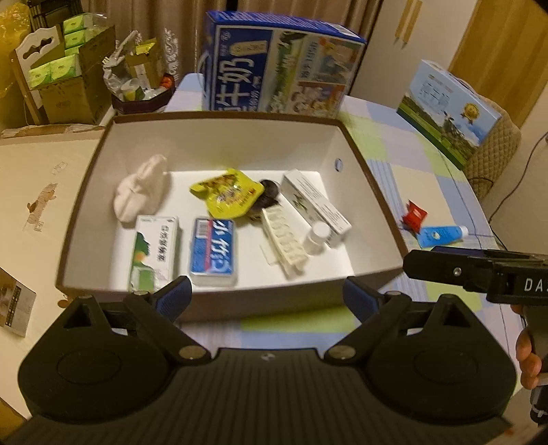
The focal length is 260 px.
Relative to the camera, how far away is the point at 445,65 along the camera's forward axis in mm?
569

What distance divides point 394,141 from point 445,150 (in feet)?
0.632

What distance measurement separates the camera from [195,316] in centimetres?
24.5

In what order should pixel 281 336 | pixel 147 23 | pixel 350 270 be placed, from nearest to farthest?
pixel 281 336, pixel 350 270, pixel 147 23

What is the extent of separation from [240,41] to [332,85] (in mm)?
211

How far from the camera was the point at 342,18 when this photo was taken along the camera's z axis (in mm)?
1051

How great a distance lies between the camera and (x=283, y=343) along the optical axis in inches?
10.93

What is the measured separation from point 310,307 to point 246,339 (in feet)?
0.277

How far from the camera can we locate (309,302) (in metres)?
0.262

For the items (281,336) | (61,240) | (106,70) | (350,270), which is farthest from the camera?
(106,70)

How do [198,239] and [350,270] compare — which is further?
[350,270]

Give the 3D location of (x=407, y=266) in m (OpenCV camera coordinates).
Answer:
(0.093, 0.033, 0.150)

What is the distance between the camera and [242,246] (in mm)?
346

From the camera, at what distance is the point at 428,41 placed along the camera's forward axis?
0.634 meters

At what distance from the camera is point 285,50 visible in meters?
0.359

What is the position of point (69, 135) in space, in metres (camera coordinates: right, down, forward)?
(-0.839, -0.345, 0.797)

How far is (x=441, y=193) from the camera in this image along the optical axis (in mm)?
499

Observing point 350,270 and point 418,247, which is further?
point 418,247

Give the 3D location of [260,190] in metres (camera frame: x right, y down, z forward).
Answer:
(-0.010, -0.035, 0.335)

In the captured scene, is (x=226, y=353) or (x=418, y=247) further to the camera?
(x=418, y=247)

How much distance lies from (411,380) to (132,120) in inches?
15.08

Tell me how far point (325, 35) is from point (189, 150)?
0.989 feet

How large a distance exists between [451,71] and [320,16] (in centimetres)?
94.4
